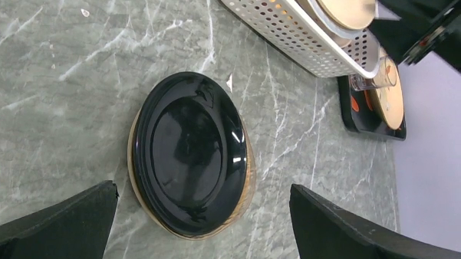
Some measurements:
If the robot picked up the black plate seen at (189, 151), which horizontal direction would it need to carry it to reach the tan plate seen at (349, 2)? right
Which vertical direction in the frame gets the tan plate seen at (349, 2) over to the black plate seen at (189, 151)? down
